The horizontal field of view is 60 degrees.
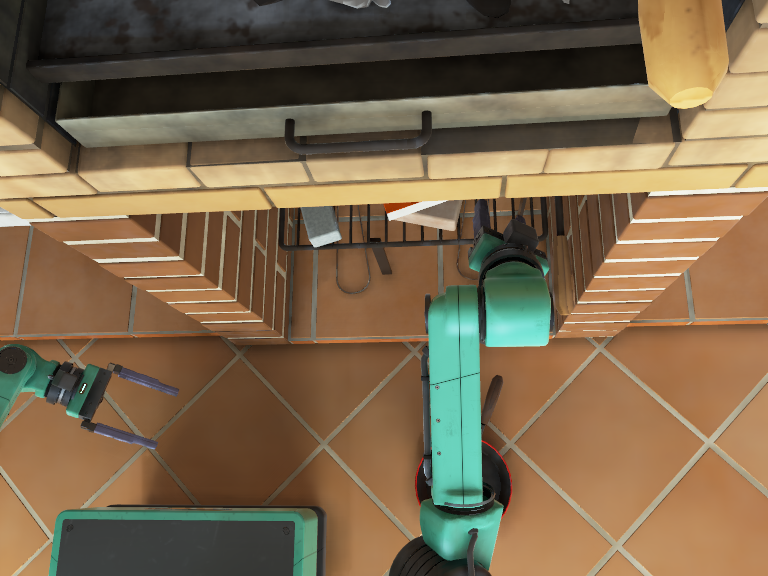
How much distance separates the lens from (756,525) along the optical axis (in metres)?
1.144

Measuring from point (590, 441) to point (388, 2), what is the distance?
936 mm

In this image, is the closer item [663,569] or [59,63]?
[59,63]

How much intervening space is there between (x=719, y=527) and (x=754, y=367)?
29.1 centimetres

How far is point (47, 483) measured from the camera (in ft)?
4.277

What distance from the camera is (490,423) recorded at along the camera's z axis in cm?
124.1

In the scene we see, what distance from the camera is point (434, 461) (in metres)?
0.663

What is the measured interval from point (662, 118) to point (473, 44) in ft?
0.554

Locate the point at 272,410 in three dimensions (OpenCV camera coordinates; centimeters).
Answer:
(-21.5, 23.7, 129.2)

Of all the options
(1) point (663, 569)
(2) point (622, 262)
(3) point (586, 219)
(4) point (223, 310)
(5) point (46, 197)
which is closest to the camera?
(5) point (46, 197)

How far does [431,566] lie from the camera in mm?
661

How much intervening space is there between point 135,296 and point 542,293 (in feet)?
3.186

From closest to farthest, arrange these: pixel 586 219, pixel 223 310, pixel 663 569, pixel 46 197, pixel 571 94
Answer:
pixel 571 94
pixel 46 197
pixel 586 219
pixel 223 310
pixel 663 569

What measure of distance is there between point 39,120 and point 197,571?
2.357 feet

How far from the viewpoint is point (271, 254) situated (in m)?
1.197

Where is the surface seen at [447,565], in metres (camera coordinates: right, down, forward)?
(0.062, 0.271, 0.653)

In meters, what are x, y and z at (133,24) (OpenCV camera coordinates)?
(-0.199, -0.209, 0.531)

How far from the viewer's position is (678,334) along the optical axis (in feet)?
4.082

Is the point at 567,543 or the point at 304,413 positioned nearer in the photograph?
the point at 567,543

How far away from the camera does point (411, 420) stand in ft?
4.125

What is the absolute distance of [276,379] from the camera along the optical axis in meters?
1.308

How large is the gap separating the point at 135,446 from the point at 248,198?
2.825 feet

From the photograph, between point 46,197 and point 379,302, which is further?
point 379,302
